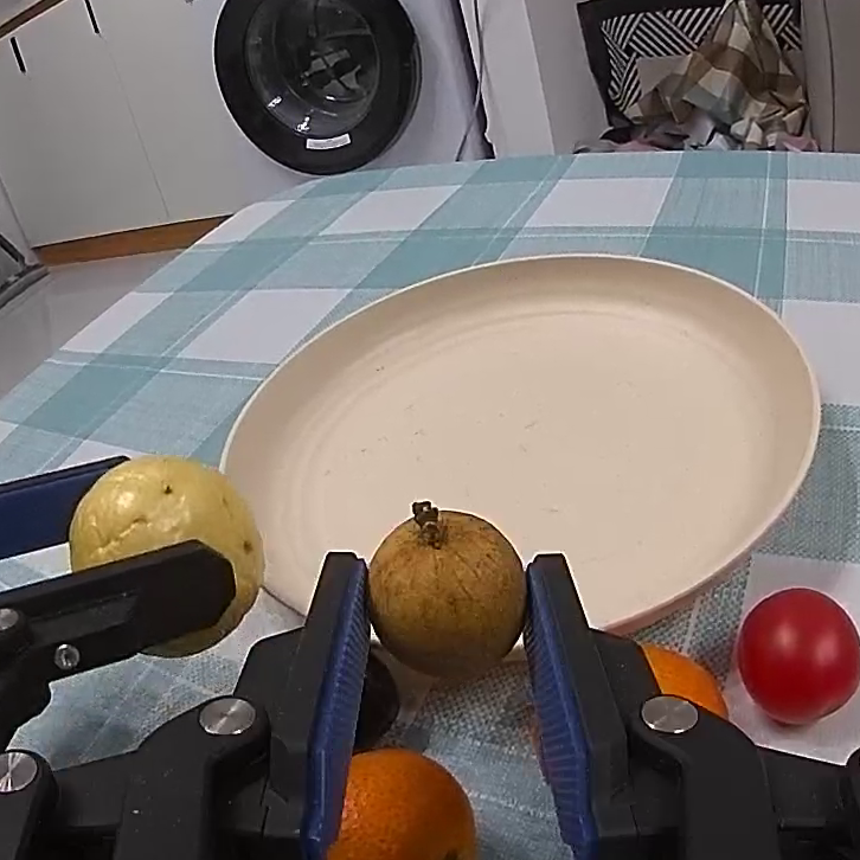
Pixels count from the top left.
Vertical direction in the photo, the cream plate at pixel 629,414 to the yellow-green fruit at pixel 444,575: down.
Left/right direction to push the cream plate at pixel 629,414 to the yellow-green fruit at pixel 444,575: left.
Pushing the cream plate at pixel 629,414 to the yellow-green fruit at pixel 444,575 moves it, in depth from the camera, closer
